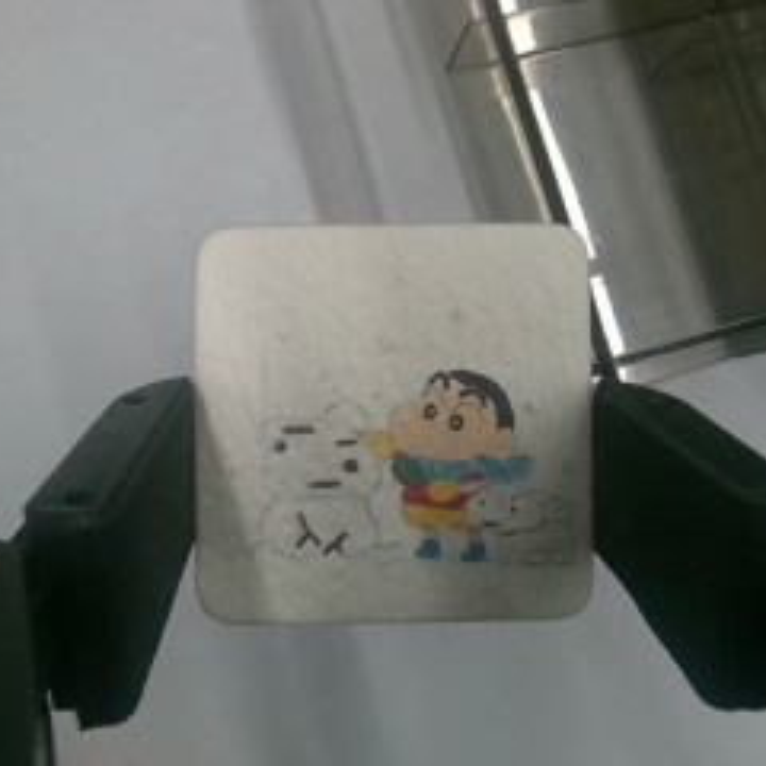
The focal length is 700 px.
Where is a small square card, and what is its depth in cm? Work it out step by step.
Location: (397, 339)
Edges: (392, 228), (392, 620)
Apparent size = 620 − 228 = 392 px
True size ≈ 4.9 cm
Depth = focal length × true size / apparent size = 700 × 4.9 / 392 = 8.8 cm
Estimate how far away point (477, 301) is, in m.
0.09
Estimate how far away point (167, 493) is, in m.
0.08
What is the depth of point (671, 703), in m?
0.17
